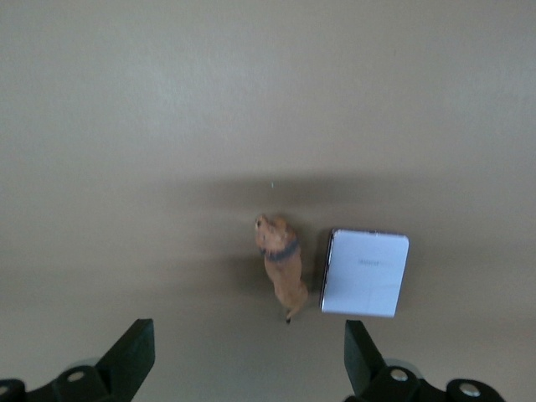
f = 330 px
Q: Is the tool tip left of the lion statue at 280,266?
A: yep
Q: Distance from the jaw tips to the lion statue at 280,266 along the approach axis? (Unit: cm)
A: The lion statue at 280,266: 10.4 centimeters.
